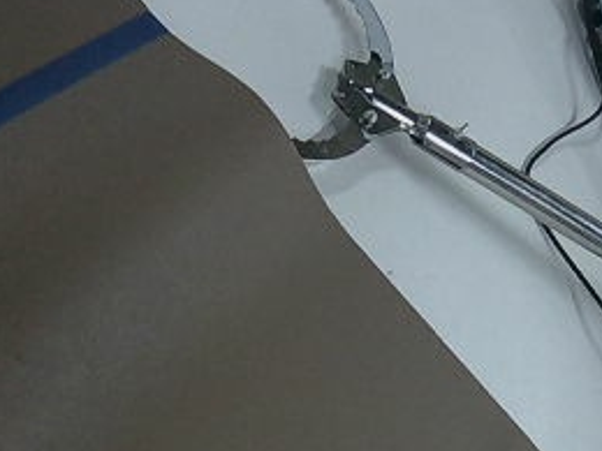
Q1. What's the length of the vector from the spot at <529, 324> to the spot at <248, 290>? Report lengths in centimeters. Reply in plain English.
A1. The estimated distance from the spot at <248, 290> to the spot at <529, 324> is 28.1cm.

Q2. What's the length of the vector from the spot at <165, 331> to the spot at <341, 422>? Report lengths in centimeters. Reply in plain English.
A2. The estimated distance from the spot at <341, 422> to the spot at <165, 331> is 6.4cm.

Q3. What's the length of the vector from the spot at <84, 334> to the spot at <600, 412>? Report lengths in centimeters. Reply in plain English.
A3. The estimated distance from the spot at <600, 412> to the spot at <84, 334> is 36.9cm.

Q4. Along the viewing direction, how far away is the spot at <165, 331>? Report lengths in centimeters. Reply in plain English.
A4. From the viewpoint of this photo, the spot at <165, 331> is 32.0cm away.

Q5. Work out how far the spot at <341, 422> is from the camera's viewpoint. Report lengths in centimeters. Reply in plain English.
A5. The photo places the spot at <341, 422> at a depth of 34.0cm.

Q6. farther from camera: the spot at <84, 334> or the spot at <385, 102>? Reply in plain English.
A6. Of the spot at <84, 334> and the spot at <385, 102>, the camera is farther from the spot at <385, 102>.

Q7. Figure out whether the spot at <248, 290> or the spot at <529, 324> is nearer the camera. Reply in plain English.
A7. The nearer to the camera, of the spot at <529, 324> and the spot at <248, 290>, is the spot at <248, 290>.

